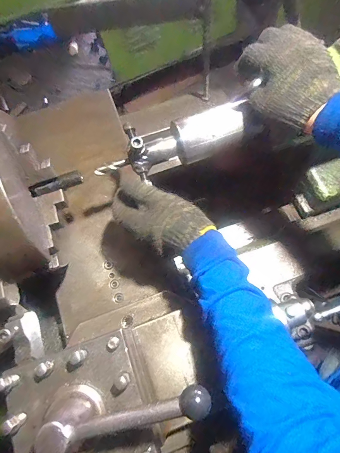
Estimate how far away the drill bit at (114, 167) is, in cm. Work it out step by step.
Edge pixels: (94, 173), (128, 161)
Real size ≈ 5.4 cm
Apparent size = √((128 − 94)² + (173 − 161)²) = 36 px
Focal length ≈ 290 px
Distance = focal length × real size / apparent size = 290 × 5.4 / 36 = 43.5 cm
